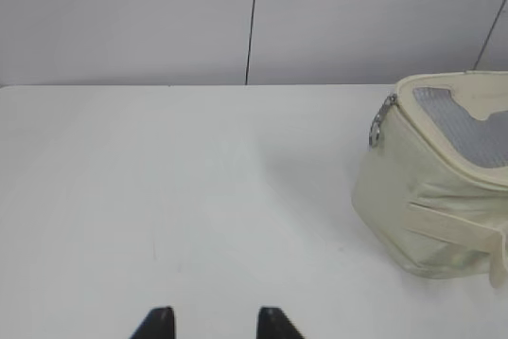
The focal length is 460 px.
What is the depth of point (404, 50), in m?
0.75
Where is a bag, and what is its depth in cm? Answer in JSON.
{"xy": [433, 200], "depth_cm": 40.0}
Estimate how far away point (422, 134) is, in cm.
39.2
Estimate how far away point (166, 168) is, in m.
0.58
